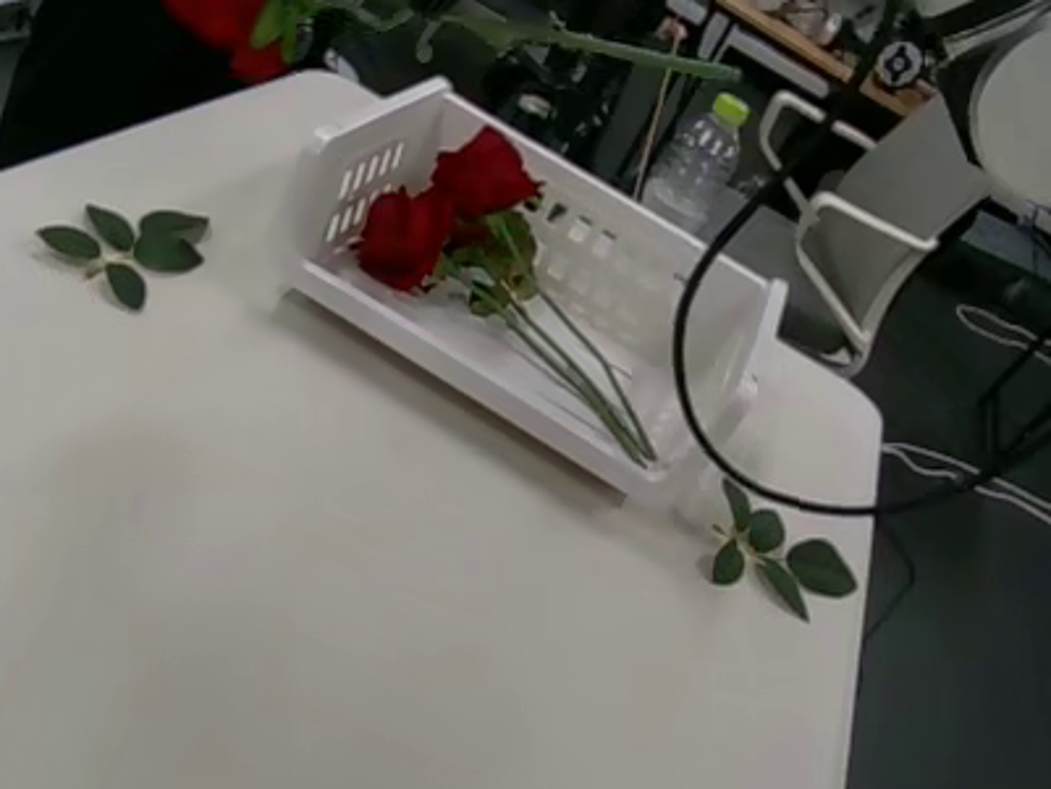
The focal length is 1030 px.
Prompt: width of the red flower @ x=402, y=239?
a. 11.6 cm b. 6.1 cm
Response: b.

